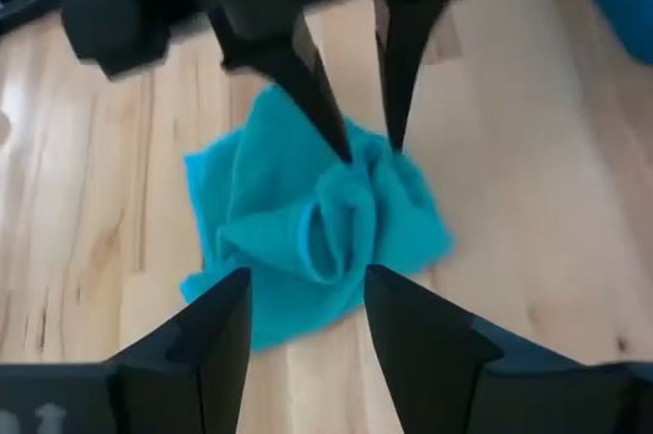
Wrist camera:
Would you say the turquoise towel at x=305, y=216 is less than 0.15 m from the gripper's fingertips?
yes
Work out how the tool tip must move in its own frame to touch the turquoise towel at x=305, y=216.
0.009 m to the right, 0.021 m down, 0.110 m forward
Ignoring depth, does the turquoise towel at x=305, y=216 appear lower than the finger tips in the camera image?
no
